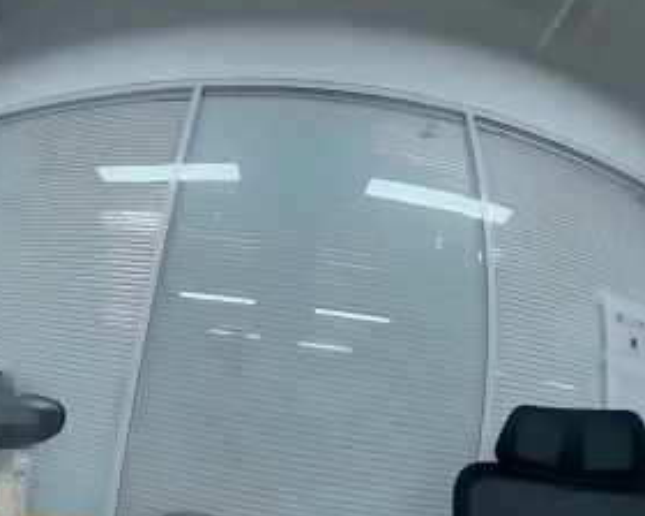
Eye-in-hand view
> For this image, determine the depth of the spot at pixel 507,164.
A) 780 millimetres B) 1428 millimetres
B
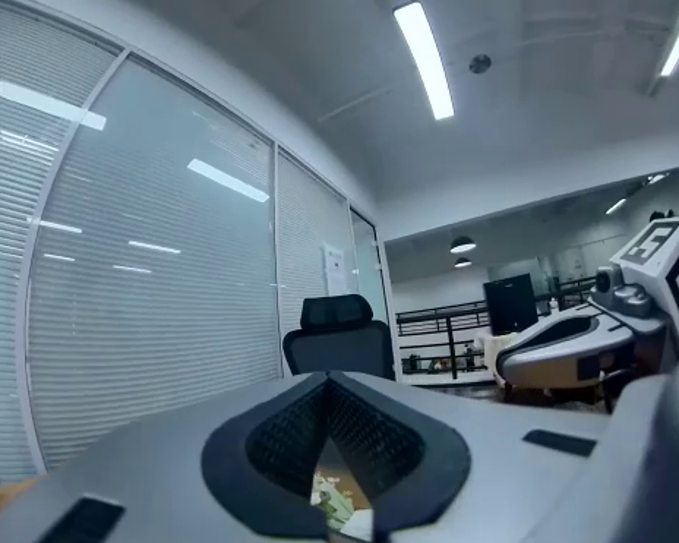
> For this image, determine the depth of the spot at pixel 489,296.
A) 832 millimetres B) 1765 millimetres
B
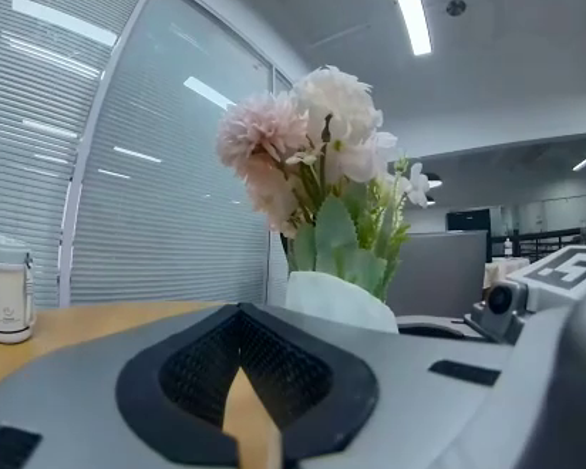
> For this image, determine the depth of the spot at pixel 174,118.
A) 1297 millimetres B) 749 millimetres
B
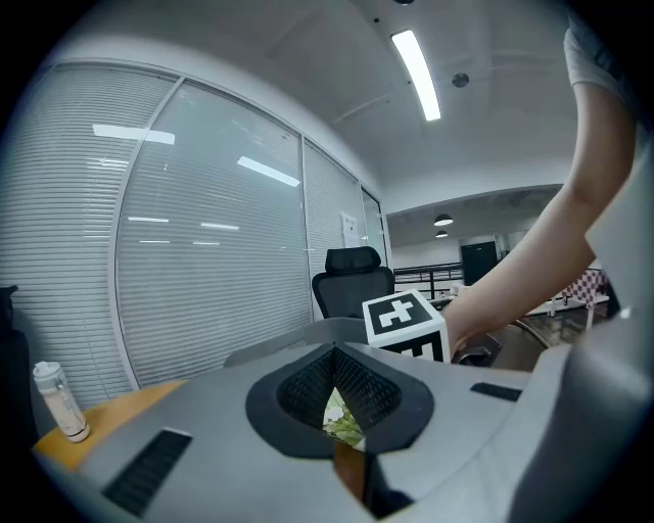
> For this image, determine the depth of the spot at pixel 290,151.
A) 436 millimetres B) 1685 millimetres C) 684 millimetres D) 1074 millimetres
D
